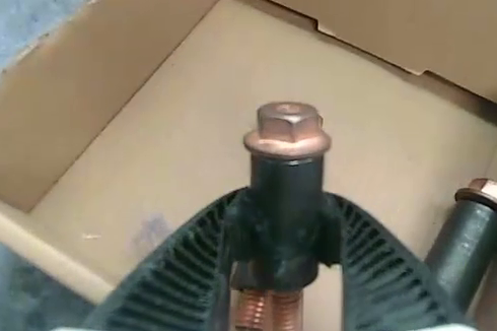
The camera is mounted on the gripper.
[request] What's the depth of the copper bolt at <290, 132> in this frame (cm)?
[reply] Approx. 9.9 centimetres
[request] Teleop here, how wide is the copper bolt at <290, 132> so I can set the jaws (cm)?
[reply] Approx. 1.6 centimetres
